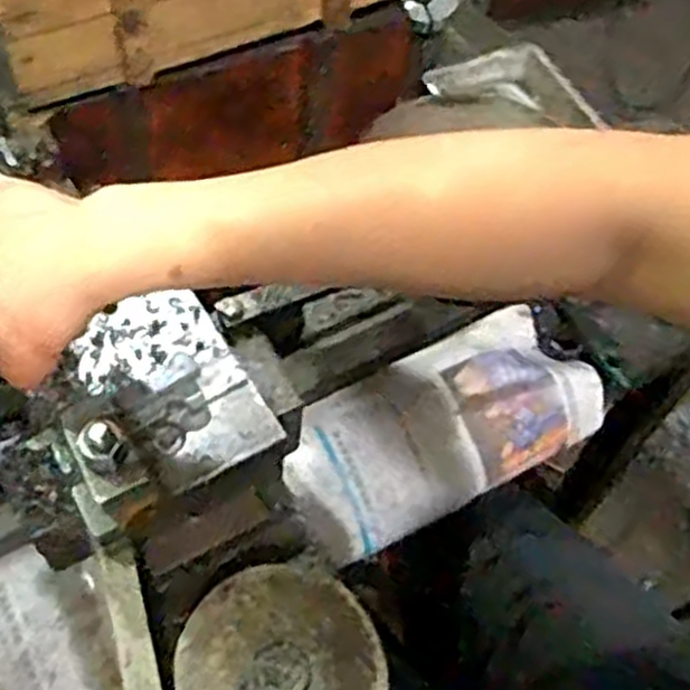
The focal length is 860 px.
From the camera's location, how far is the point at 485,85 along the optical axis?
90.0 centimetres

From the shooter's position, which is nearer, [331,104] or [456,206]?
[456,206]

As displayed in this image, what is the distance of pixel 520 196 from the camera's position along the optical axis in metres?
0.33

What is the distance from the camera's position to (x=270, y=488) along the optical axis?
0.50m

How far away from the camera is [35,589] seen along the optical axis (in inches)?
22.63

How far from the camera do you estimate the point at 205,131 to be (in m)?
0.72

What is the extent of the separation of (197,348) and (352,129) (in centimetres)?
35.3

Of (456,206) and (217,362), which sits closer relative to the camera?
(456,206)

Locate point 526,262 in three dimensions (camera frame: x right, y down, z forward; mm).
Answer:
(69, -33, 347)

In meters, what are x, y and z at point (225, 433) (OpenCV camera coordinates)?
(-0.064, 0.046, 0.458)

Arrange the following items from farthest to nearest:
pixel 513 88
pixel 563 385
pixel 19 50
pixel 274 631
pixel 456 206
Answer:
pixel 513 88 → pixel 563 385 → pixel 19 50 → pixel 274 631 → pixel 456 206

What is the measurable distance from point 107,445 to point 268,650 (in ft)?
0.42

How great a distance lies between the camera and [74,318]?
1.209 ft

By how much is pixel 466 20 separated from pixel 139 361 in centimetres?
205.9

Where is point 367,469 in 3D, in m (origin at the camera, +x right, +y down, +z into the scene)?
(0.014, 0.089, 0.651)

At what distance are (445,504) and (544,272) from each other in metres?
0.35

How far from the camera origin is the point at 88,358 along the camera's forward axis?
1.552 feet

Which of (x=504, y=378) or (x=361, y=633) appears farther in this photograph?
(x=504, y=378)

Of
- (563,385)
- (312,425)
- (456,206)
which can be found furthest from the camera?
(563,385)

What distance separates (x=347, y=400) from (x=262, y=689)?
26.6 cm

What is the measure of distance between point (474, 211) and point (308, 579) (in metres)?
0.21

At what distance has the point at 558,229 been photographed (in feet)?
1.10

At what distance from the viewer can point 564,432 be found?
72.3 cm
